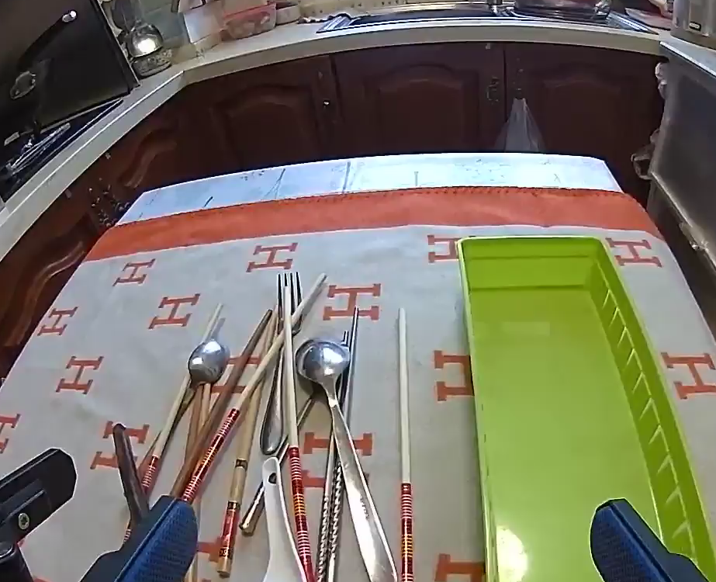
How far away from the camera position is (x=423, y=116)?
1025 mm

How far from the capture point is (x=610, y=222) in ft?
1.431

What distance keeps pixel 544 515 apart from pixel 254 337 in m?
0.256

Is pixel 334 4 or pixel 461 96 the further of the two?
pixel 334 4

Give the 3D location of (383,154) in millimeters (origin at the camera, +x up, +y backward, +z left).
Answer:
(323, -1088, -56)

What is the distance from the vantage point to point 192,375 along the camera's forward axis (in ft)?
1.145

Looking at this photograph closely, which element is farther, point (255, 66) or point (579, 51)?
point (255, 66)

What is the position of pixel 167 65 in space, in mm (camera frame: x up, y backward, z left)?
(615, -1096, 504)

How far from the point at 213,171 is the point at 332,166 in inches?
25.51

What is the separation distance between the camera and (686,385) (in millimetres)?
277

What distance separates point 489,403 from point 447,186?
0.966ft

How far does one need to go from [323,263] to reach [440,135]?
2.360 feet

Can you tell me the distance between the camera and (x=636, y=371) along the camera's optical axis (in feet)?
0.885

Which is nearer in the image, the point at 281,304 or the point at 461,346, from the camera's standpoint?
the point at 461,346

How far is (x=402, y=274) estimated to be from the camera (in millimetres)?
416

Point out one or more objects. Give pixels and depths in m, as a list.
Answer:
- lime green tray (559,461): 0.256 m

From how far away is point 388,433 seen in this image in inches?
11.63

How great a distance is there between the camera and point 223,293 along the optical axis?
440 mm
